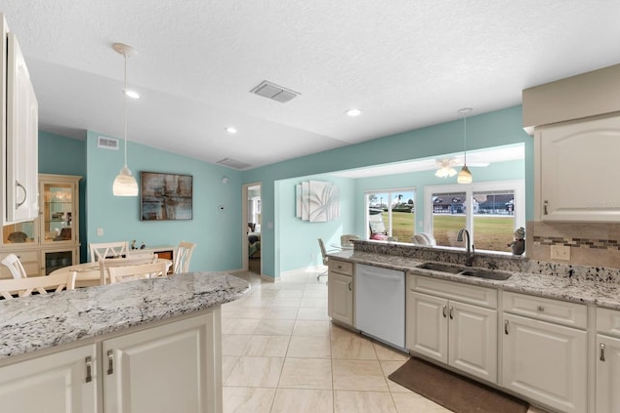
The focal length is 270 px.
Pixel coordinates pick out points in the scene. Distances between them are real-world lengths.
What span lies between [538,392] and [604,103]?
81.1 inches

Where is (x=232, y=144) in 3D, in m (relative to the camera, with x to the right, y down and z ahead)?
(-1.29, -1.02, 4.50)

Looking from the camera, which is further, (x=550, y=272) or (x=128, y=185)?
(x=128, y=185)

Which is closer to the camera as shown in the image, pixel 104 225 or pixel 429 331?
pixel 429 331

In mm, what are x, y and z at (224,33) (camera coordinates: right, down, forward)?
(-560, -1123, 1758)

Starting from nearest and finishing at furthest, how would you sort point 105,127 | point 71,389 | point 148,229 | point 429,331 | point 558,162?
1. point 71,389
2. point 558,162
3. point 429,331
4. point 105,127
5. point 148,229

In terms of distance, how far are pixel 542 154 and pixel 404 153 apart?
4.53 ft

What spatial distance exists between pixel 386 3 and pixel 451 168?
348 centimetres

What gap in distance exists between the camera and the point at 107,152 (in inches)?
183

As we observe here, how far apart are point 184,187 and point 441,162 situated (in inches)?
187

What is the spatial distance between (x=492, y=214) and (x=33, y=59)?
7396 millimetres

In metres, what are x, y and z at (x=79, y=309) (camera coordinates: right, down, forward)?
(-0.99, 0.44, 1.16)

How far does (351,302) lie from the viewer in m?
3.14

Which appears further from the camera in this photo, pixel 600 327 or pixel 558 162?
pixel 558 162

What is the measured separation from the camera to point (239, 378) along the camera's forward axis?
2338 mm

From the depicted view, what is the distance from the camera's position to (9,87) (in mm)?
951

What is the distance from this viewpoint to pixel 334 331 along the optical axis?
127 inches

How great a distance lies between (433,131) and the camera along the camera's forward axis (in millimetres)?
3035

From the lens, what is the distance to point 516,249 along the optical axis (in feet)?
8.25

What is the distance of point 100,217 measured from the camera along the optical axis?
459cm

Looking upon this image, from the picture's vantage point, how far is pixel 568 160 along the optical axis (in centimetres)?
201

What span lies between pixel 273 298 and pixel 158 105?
3.21 meters

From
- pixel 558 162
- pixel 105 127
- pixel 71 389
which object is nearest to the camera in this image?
pixel 71 389
